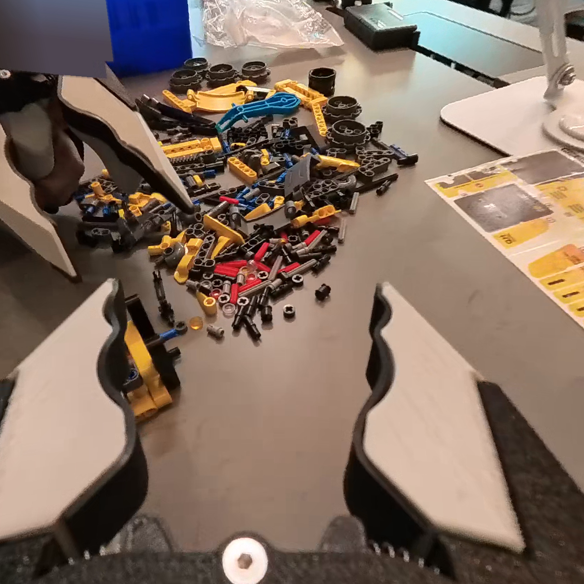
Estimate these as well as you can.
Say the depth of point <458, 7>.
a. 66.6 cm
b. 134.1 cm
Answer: a.
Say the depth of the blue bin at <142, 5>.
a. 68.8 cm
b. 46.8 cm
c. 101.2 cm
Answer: b.
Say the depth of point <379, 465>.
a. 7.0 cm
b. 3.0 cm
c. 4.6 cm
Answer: a.
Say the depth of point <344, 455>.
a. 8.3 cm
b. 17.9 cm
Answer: b.
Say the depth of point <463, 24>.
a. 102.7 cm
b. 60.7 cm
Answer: b.
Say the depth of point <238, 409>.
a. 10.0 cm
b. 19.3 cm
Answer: b.
